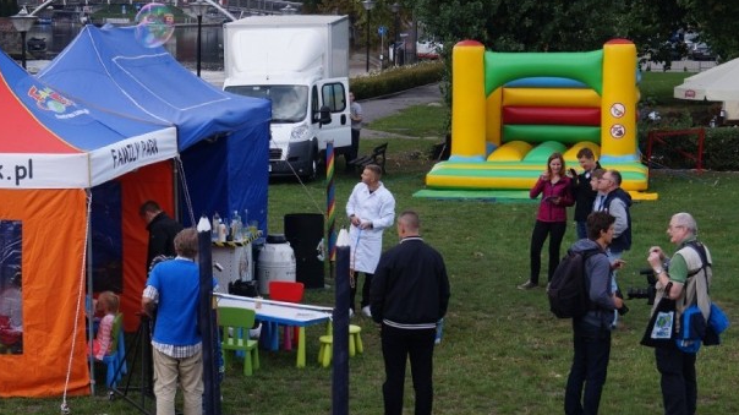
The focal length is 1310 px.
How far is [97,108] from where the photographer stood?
12.2 meters

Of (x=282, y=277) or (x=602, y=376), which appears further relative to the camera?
(x=282, y=277)

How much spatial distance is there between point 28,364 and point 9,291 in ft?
1.97

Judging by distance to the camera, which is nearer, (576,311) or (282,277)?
(576,311)

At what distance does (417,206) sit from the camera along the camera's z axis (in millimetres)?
21983

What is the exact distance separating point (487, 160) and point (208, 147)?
10.3 meters

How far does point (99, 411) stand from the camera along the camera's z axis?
32.8ft

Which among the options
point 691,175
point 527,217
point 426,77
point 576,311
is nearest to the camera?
point 576,311

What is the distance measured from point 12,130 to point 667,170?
18.2 metres

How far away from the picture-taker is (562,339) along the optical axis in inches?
502

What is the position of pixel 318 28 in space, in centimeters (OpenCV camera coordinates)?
(-99, -346, 2550)

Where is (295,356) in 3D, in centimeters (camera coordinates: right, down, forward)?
(-68, 138, 1207)

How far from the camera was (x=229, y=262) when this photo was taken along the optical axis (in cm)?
1336

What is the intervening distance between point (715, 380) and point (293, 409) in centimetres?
360

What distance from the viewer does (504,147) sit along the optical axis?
2451cm

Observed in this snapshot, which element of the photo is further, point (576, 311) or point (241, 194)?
point (241, 194)

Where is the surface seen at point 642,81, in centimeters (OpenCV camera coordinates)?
(1115, -514, 5428)

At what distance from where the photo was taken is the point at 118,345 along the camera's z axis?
10.7 m

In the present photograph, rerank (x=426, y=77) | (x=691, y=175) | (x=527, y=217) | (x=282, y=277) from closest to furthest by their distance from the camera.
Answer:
(x=282, y=277) → (x=527, y=217) → (x=691, y=175) → (x=426, y=77)

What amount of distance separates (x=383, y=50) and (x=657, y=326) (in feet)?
185

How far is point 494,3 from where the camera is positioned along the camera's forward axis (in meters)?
27.2

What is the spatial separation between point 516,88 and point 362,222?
12.6m

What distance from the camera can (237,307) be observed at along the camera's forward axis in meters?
11.1
